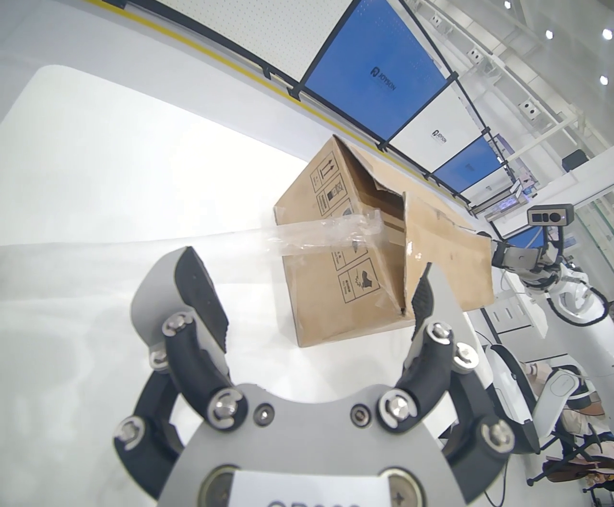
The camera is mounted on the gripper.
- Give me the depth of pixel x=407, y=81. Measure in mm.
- 2361 millimetres.
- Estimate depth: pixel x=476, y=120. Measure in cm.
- 294.2 centimetres.
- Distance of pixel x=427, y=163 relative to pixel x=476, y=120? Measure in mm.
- 817 millimetres.
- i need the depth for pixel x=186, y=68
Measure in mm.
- 1485 millimetres.
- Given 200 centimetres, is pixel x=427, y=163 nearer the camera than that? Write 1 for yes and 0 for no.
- 0
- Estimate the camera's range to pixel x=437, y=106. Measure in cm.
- 268.2 centimetres.
